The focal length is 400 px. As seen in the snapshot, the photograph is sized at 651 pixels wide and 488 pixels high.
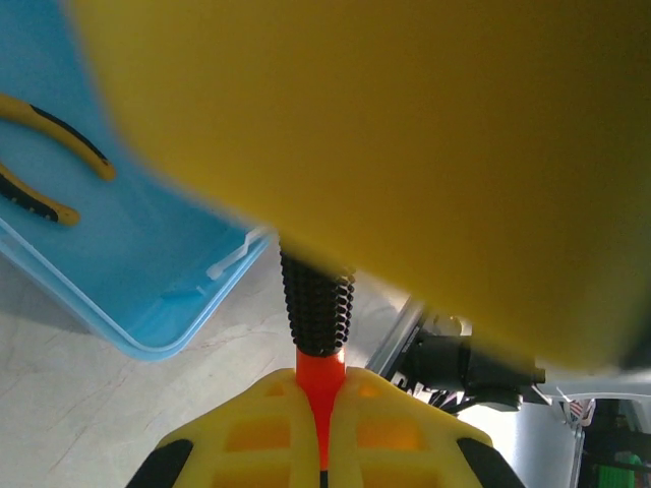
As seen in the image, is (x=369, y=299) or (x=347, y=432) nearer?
(x=347, y=432)

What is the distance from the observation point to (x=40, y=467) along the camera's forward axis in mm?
224

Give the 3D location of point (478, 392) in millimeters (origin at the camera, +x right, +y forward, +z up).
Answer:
(161, 401, -149)

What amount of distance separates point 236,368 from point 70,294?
0.525ft

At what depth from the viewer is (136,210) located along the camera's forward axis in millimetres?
280

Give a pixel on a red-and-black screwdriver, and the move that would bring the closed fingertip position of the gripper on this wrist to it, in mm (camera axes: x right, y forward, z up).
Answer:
(317,306), offset (-1, -19, 24)

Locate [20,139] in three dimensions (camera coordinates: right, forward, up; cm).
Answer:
(-18.1, 23.9, 6.4)

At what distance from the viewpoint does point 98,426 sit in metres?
0.246

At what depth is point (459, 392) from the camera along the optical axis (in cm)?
45.5

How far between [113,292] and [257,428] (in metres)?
0.227

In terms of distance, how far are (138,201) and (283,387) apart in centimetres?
24.2

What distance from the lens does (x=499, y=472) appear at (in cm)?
5.5

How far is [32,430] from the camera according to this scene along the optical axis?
0.224 m

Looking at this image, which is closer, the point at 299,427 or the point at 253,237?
the point at 299,427

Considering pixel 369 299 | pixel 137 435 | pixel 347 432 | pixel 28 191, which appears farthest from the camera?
pixel 369 299

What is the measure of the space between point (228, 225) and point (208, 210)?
21mm

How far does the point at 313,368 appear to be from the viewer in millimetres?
81

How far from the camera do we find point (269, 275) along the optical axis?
35.5cm
